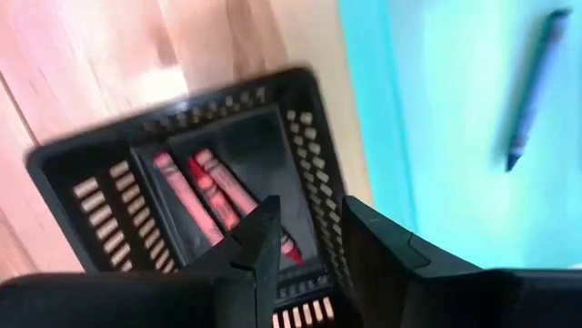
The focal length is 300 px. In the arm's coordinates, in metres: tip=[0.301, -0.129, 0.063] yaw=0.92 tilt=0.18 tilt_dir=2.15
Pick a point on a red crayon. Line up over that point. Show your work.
Red crayon: at (219, 172)
Going straight down, the gripper lands at: (303, 178)
Error right in the picture ≈ -0.045 m
Error up in the picture ≈ 0.002 m
Picture right, in the arm's axes = (cos(yaw), sin(yaw)) = (cos(0.92), sin(0.92)) = (0.606, 0.796)
Picture up, in the arm's axes = (-sin(yaw), cos(yaw)) = (-0.796, 0.606)
Move = error right × picture right + error up × picture up = -0.045 × (0.606, 0.796) + 0.002 × (-0.796, 0.606) = (-0.029, -0.035) m
New position = tip + move = (0.301, -0.129) + (-0.029, -0.035) = (0.272, -0.164) m
Length of the move = √((-0.029)² + (-0.035)²) = 0.045 m
Lined up before moving (within 0.02 m)? 0.045 ≥ 0.02, so no
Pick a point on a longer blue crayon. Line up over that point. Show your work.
Longer blue crayon: at (555, 23)
Going straight down, the gripper lands at: (303, 178)
Error right in the picture ≈ 0.142 m
Error up in the picture ≈ 0.083 m
Picture right, in the arm's axes = (cos(yaw), sin(yaw)) = (cos(0.92), sin(0.92)) = (0.606, 0.796)
Picture up, in the arm's axes = (-sin(yaw), cos(yaw)) = (-0.796, 0.606)
Move = error right × picture right + error up × picture up = 0.142 × (0.606, 0.796) + 0.083 × (-0.796, 0.606) = (0.020, 0.163) m
New position = tip + move = (0.301, -0.129) + (0.020, 0.163) = (0.321, 0.034) m
Length of the move = √(0.020² + 0.163²) = 0.164 m
Lined up before moving (within 0.02 m)? 0.164 ≥ 0.02, so no
